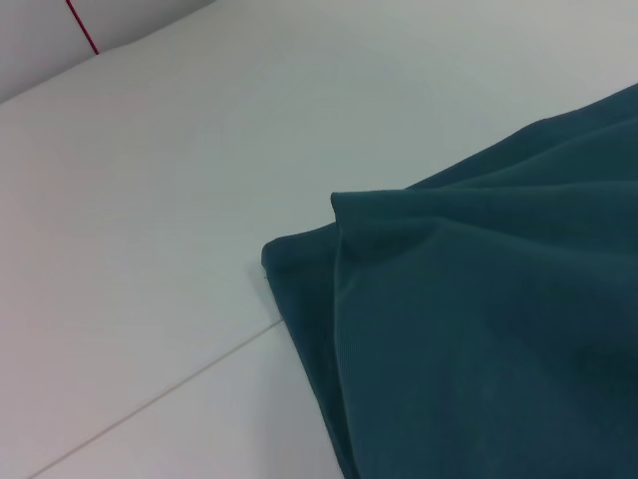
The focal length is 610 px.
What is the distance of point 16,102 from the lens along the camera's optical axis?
2.356 feet

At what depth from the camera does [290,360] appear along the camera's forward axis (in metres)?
0.287

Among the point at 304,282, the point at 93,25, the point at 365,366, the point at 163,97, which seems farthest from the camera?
the point at 93,25

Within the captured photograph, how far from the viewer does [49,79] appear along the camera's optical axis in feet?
2.458

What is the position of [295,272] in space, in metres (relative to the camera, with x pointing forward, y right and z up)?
(0.326, -0.009, -0.016)

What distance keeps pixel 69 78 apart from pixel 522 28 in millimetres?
519

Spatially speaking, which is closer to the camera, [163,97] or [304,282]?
[304,282]

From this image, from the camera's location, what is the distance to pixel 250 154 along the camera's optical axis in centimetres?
45.0

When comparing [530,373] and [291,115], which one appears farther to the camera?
[291,115]

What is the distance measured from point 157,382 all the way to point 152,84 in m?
0.406

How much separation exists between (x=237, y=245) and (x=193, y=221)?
0.053 metres

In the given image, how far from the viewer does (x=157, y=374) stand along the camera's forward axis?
309mm

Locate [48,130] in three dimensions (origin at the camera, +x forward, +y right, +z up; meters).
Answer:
(0.620, -0.267, 0.115)

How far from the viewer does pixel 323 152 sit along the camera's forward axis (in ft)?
1.376

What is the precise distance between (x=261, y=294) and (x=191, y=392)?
0.064 metres

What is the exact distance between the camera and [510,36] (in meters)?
0.457

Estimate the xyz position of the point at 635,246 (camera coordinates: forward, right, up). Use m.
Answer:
(0.265, 0.139, -0.001)

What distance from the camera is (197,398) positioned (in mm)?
288

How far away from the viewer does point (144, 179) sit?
1.557 ft

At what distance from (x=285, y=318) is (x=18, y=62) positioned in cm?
59.6

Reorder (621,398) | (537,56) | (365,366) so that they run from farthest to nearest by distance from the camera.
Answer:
(537,56) > (365,366) > (621,398)

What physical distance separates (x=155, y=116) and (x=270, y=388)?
359 millimetres

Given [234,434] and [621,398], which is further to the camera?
[234,434]
